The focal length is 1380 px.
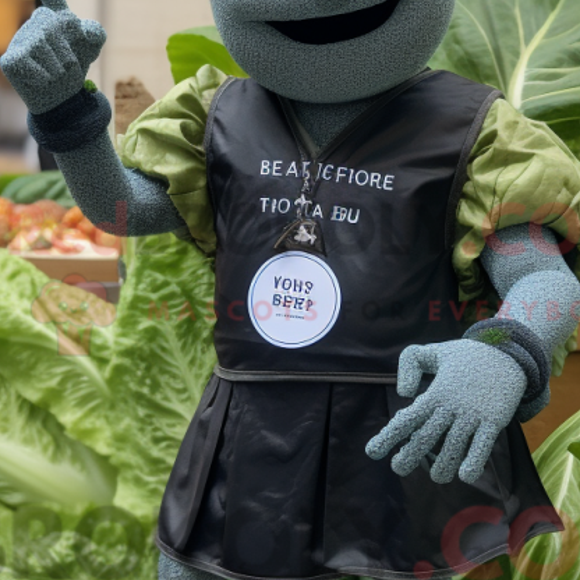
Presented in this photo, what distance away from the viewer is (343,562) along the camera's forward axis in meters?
1.83

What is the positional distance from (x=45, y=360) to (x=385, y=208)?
913 millimetres

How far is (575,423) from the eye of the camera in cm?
213

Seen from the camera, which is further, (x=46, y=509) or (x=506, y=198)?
(x=46, y=509)

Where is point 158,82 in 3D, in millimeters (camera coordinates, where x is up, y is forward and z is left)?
(1005, 6691, 640)

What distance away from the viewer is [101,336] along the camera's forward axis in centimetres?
248

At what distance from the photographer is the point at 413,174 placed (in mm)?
1816

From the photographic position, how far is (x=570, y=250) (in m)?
1.87

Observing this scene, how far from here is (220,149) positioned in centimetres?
193

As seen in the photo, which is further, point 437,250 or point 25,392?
point 25,392

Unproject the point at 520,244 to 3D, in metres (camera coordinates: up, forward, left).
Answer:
(0.06, 1.80, -0.30)

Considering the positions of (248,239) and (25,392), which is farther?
(25,392)

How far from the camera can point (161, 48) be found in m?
6.78

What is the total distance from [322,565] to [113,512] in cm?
66

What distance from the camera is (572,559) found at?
195cm

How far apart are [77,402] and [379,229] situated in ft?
2.86

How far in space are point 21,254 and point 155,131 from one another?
1.13 meters

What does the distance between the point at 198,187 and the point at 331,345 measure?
12.8 inches

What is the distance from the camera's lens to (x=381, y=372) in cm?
183

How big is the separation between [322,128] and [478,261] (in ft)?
0.92

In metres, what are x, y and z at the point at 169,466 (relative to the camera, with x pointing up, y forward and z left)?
(-0.30, 2.38, 0.21)
